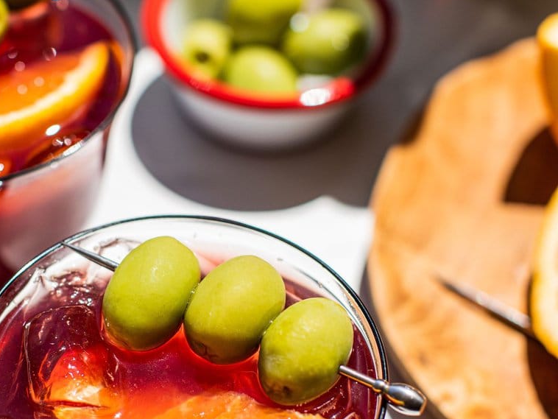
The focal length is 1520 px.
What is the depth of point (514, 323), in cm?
43.3
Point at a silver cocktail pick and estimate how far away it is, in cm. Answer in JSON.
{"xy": [386, 389], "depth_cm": 33.8}
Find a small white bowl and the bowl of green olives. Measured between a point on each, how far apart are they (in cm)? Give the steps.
Small white bowl: pixel (237, 107), depth ≈ 47.1 cm
Bowl of green olives: pixel (264, 44), depth ≈ 50.0 cm
Gap in the image plane ≈ 2.6 cm
Depth gap = 50.0 - 47.1 = 2.9 cm
Straight-line distance = √(gap in the image plane² + depth gap²) = √(2.6² + 2.9²) = 3.9 cm
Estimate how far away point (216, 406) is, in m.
0.342
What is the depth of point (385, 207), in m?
0.461
